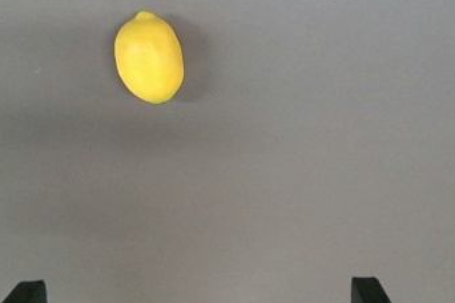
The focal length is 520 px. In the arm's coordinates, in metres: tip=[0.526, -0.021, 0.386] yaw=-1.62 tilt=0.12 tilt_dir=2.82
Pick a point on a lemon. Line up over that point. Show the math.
Lemon: pixel (148, 52)
Going straight down, the gripper lands at: (231, 73)
Offset right in the picture ≈ -0.076 m
Offset up in the picture ≈ 0.030 m
Picture right, in the arm's axes = (cos(yaw), sin(yaw)) = (cos(-1.62), sin(-1.62)) = (-0.049, -0.999)
Picture up, in the arm's axes = (-sin(yaw), cos(yaw)) = (0.999, -0.049)
Move = offset right × picture right + offset up × picture up = -0.076 × (-0.049, -0.999) + 0.030 × (0.999, -0.049) = (0.034, 0.074) m
Target = tip + move = (0.526, -0.021) + (0.034, 0.074) = (0.560, 0.053) m
Distance to move = √(0.034² + 0.074²) = 0.081 m
Lined up already (within 0.02 m)? 0.081 ≥ 0.02, so no
